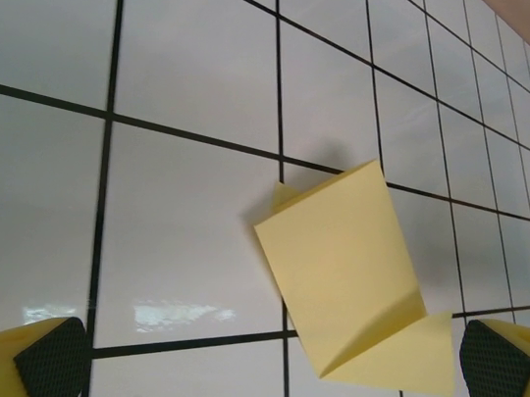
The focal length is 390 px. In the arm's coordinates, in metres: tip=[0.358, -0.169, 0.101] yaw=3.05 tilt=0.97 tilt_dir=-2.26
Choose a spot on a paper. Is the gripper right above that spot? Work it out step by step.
Paper: pixel (344, 262)
Spot straight below the gripper: (134, 325)
Error right in the picture ~ 0.117 m
Error up in the picture ~ 0.034 m
Picture right, in the arm's axes = (cos(yaw), sin(yaw)) = (cos(3.05), sin(3.05)) = (-0.996, 0.091)
Picture up, in the arm's axes = (-sin(yaw), cos(yaw)) = (-0.091, -0.996)
Move = error right * picture right + error up * picture up = 0.117 * (-0.996, 0.091) + 0.034 * (-0.091, -0.996) = (-0.120, -0.023) m
New position = tip + move = (0.358, -0.169) + (-0.120, -0.023) = (0.238, -0.192) m
Length of the move = sqrt((-0.120)**2 + (-0.023)**2) = 0.122 m
Lined up (within 0.02 m)? 0.122 >= 0.02, so no
